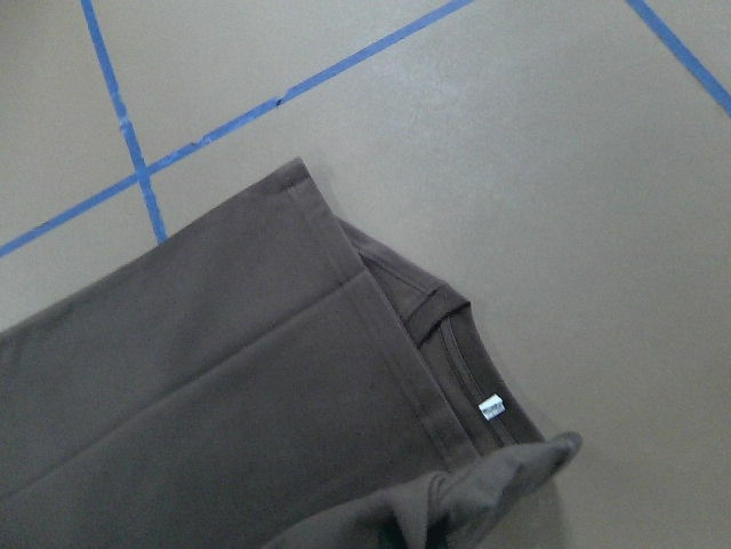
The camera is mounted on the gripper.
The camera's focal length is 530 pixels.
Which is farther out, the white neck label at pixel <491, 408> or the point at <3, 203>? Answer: the point at <3, 203>
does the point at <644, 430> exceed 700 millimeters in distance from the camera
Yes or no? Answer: no
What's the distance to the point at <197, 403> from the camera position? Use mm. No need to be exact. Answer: ~361 millimeters
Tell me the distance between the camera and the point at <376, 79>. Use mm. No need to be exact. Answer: ~415 millimeters
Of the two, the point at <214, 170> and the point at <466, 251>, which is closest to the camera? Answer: the point at <466, 251>
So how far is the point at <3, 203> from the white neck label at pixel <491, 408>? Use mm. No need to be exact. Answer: ~440 millimeters
